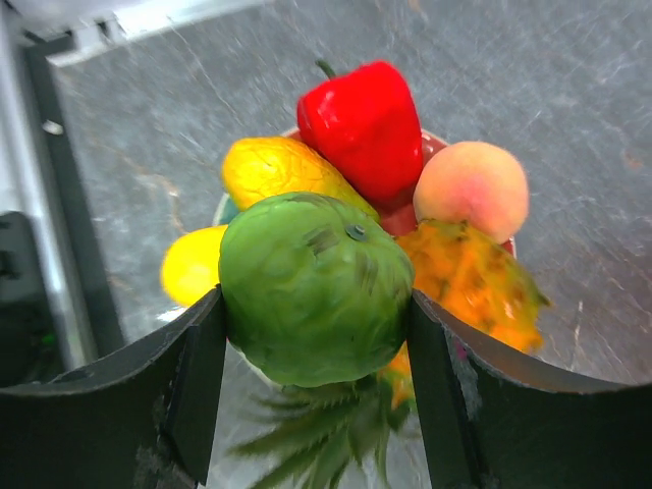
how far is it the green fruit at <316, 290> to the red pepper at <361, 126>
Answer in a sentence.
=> It comes to 15.3 cm.
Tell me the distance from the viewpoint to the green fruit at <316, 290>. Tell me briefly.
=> 11.8 cm, roughly.
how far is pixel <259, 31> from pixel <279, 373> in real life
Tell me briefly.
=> approx 32.6 cm
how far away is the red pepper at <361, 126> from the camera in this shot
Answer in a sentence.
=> The depth is 24.2 cm.
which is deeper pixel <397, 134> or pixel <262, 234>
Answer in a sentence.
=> Pixel <397, 134> sits farther back.
